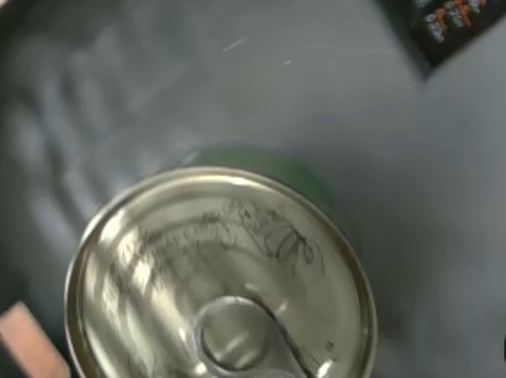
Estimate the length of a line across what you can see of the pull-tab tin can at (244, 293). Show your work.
Actual size ≈ 7.0 cm
Endpoints: (66, 296), (369, 291)
Size in the image = √((369 − 66)² + (296 − 291)²) = 303 px
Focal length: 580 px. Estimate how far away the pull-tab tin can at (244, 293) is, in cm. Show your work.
Distance from the camera = focal length × actual size / size in the image = 580 × 7.0 / 303 = 13.4 cm
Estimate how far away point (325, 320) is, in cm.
12.9
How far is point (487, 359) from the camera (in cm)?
16.1
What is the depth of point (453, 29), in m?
0.15
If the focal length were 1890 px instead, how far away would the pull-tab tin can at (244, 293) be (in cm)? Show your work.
Distance from the camera = focal length × actual size / size in the image = 1890 × 7.0 / 303 = 43.7 cm
